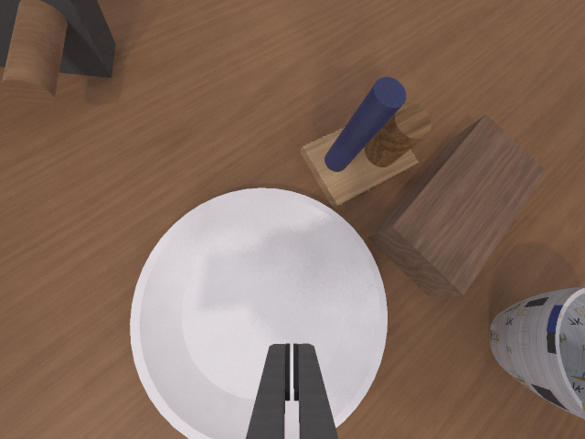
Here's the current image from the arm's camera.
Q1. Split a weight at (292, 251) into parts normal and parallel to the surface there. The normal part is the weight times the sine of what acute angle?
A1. 90°

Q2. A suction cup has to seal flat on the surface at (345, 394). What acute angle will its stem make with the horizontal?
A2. 63°

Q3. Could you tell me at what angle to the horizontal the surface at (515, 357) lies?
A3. 76°

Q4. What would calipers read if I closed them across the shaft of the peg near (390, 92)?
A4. 0.6 inches

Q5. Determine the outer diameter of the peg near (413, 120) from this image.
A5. 0.8 inches

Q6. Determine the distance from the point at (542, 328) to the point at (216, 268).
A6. 6.5 inches

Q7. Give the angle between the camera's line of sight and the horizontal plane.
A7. 72°

